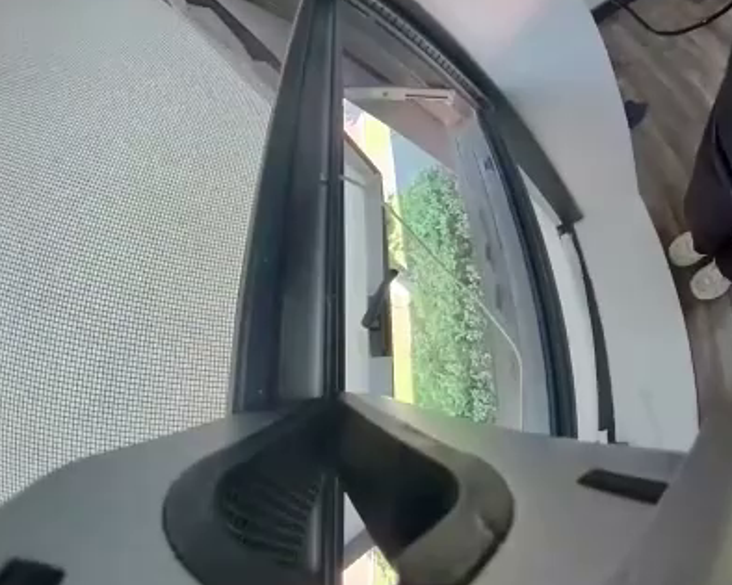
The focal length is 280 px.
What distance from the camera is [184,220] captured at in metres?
0.26

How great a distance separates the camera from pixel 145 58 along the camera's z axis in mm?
209

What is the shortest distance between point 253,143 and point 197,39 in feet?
0.63

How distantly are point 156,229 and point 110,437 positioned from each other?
0.20 m

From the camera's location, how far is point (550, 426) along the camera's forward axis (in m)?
0.33

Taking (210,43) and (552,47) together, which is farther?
(552,47)

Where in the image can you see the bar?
(301, 190)

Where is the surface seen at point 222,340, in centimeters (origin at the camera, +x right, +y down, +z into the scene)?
(-15.8, 5.7, 28.9)

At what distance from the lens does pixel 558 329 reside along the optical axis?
0.36m

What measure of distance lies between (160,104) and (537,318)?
0.57 m

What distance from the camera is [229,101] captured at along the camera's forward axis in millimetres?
327

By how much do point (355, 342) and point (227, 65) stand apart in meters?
0.53

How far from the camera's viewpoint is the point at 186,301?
258 millimetres

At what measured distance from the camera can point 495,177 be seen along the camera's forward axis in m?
0.47

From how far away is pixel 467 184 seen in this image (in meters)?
0.54

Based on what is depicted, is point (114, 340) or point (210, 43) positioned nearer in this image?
point (114, 340)

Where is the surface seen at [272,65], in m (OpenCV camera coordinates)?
(-0.156, -0.387, 0.369)

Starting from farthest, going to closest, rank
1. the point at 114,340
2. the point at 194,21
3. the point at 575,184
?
the point at 575,184 > the point at 194,21 > the point at 114,340
